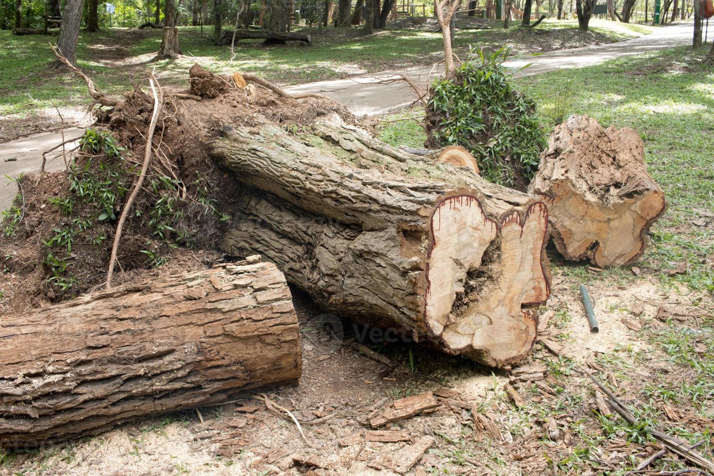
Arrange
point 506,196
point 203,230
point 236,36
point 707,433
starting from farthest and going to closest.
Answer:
point 236,36 → point 203,230 → point 506,196 → point 707,433

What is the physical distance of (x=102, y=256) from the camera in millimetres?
4688

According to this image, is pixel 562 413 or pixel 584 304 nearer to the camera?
pixel 562 413

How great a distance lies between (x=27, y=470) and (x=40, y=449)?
17cm

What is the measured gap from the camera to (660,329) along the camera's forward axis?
13.4ft

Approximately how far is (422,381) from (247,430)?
3.80ft

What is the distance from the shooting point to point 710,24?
95.8ft

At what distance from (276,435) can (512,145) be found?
435 centimetres

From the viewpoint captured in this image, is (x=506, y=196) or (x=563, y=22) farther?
(x=563, y=22)

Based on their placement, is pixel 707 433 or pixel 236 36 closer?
pixel 707 433

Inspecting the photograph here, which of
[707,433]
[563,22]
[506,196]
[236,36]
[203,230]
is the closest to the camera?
[707,433]

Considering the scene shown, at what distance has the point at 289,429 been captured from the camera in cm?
333

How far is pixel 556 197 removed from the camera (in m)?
4.99

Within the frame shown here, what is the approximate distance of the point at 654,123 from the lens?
889cm

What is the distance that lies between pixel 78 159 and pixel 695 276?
5.28 m

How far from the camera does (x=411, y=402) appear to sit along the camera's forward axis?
3.44m

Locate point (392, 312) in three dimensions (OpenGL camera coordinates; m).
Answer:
(0.22, -0.46, -3.55)

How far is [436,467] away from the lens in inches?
119

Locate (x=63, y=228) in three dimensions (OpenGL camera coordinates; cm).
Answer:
(-241, 8, -469)

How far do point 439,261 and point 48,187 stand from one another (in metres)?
3.74

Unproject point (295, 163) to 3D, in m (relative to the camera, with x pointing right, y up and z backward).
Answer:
(-0.49, 0.59, -4.54)

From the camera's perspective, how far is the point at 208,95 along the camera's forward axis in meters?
5.91

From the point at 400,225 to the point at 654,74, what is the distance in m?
12.3
